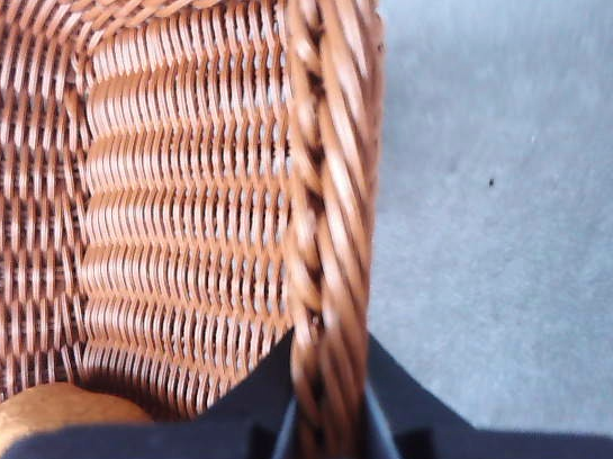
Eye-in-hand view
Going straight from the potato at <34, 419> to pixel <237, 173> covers 120 millimetres.
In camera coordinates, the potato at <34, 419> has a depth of 197 millimetres.
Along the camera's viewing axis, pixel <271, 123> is 178 millimetres out.
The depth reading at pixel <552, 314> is 260 millimetres.
